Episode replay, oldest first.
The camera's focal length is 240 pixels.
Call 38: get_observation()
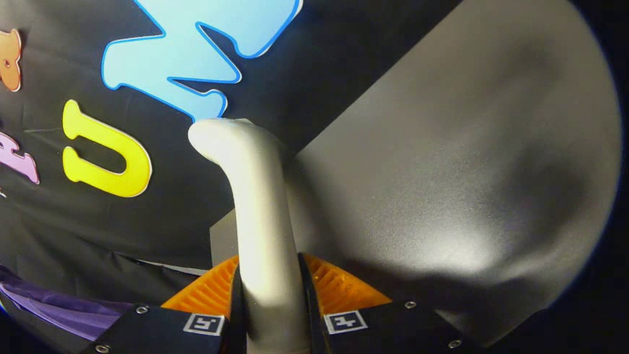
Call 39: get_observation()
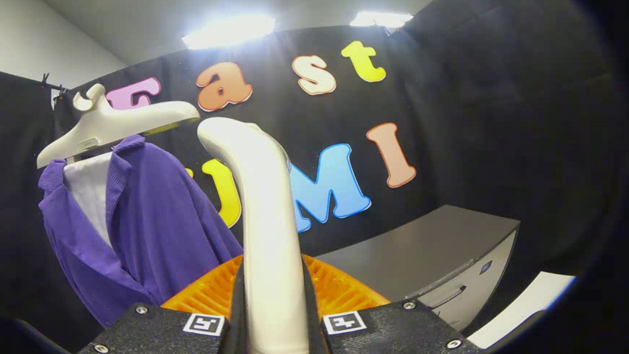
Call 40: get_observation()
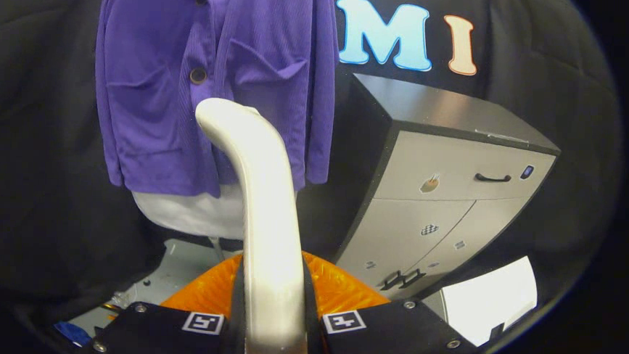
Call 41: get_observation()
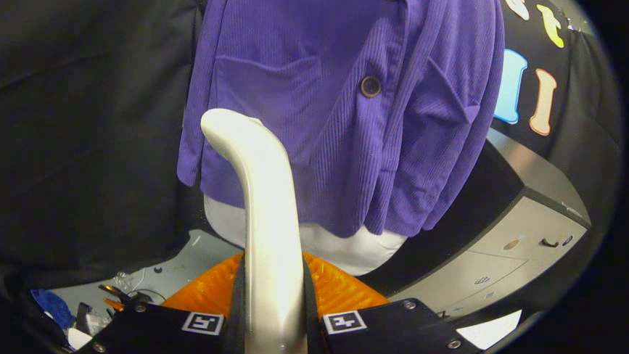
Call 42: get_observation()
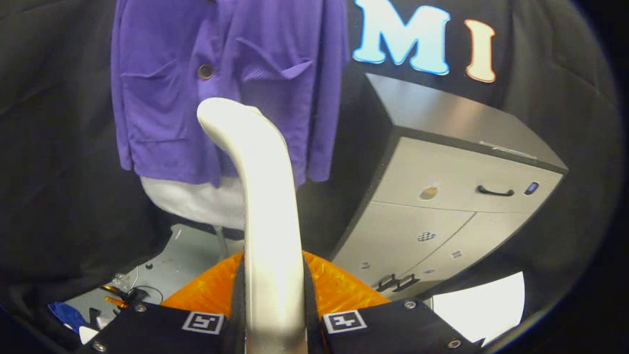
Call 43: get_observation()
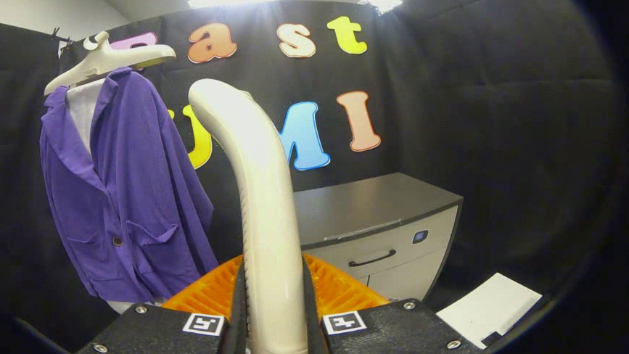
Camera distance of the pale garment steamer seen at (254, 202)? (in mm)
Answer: 125 mm.
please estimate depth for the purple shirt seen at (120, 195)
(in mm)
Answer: 326 mm.
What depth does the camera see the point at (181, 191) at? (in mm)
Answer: 405 mm.
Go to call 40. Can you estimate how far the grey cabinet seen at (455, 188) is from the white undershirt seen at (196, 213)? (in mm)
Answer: 466 mm.
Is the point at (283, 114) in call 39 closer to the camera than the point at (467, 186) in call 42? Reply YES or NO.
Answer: NO.
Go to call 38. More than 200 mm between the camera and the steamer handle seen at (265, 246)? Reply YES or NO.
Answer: NO.
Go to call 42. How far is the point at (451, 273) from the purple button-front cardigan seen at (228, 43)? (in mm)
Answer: 919 mm.
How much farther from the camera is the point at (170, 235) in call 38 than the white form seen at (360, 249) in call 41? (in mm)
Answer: 449 mm.
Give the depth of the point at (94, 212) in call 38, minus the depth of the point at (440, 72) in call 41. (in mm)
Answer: 379 mm.
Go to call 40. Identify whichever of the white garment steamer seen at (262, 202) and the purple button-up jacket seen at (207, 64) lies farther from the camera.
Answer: The purple button-up jacket.
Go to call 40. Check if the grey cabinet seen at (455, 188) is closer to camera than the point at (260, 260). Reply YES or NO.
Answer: NO.
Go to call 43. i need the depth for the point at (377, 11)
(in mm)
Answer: 1078 mm.
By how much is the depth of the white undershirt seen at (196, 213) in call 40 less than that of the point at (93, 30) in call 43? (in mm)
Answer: 781 mm.
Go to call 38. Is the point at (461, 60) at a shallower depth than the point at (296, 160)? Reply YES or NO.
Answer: YES.
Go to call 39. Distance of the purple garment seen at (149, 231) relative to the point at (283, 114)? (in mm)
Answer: 765 mm.
